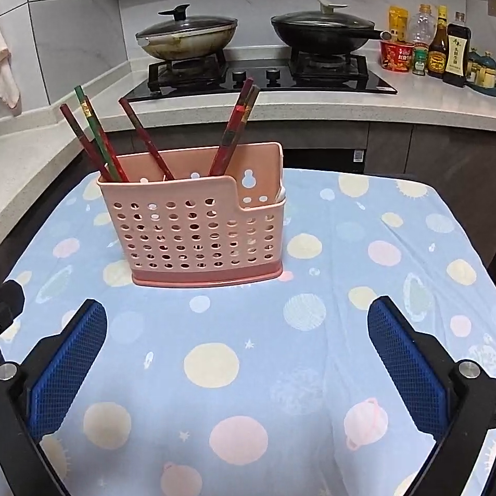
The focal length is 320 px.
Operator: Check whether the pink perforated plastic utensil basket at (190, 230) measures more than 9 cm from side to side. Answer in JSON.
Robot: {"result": true}
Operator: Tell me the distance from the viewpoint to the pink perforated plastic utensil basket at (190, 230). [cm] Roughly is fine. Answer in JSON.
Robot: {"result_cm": 32}
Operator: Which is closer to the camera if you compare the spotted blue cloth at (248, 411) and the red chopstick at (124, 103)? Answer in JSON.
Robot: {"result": "spotted blue cloth"}
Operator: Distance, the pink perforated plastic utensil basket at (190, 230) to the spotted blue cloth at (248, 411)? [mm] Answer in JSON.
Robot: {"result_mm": 182}
